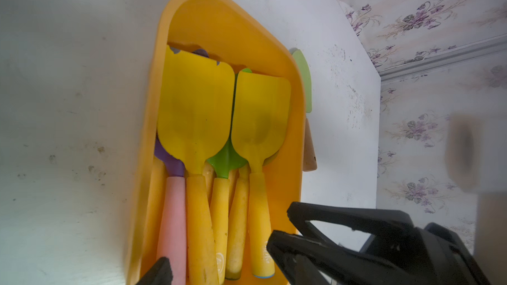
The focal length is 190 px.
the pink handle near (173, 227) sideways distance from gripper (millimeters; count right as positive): -54
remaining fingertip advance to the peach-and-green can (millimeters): not visible
